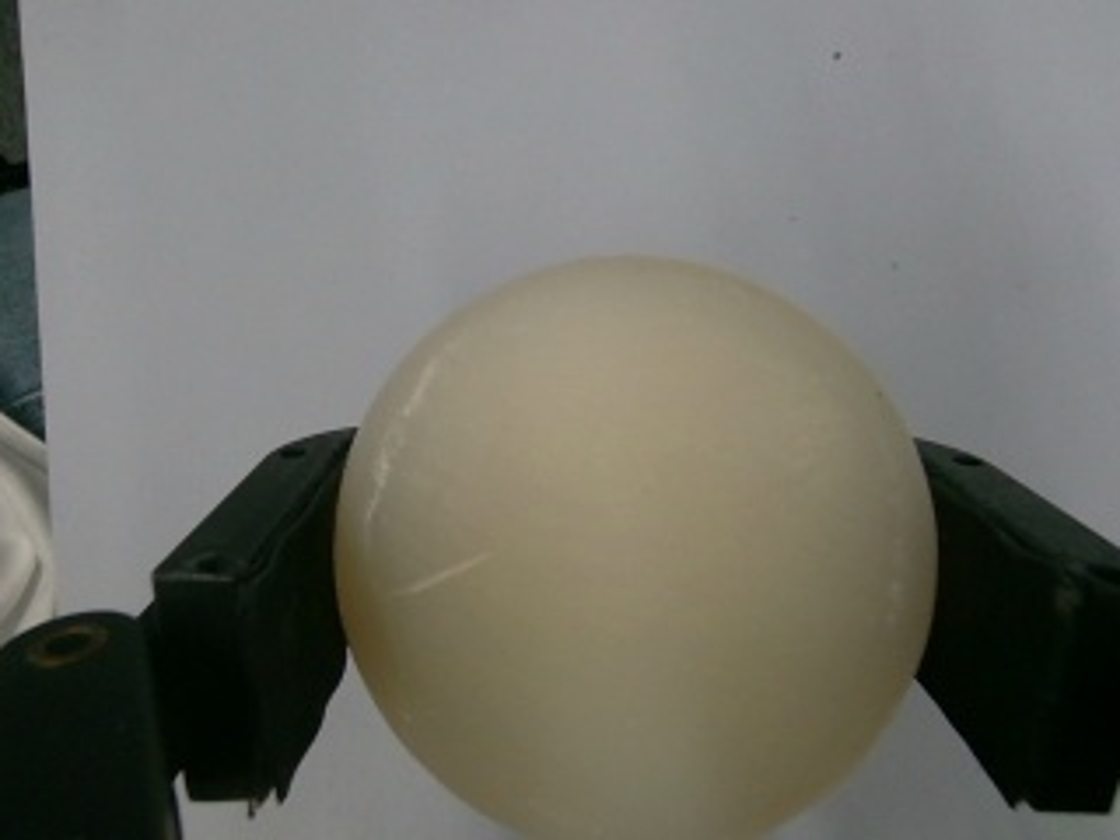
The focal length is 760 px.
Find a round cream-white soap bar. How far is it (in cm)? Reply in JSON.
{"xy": [638, 516], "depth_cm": 6.3}
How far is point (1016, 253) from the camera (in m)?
0.145
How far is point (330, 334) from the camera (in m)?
0.152
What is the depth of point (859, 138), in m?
0.151
